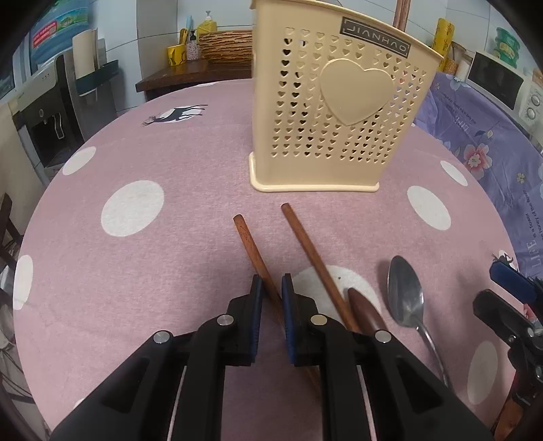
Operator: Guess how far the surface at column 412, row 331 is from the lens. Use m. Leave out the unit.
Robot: 0.112
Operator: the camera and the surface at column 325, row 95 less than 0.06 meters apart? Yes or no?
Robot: no
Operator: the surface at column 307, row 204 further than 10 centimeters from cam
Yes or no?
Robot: yes
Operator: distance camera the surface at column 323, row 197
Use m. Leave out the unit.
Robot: 0.182
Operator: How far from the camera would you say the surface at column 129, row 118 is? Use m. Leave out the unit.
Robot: 0.279
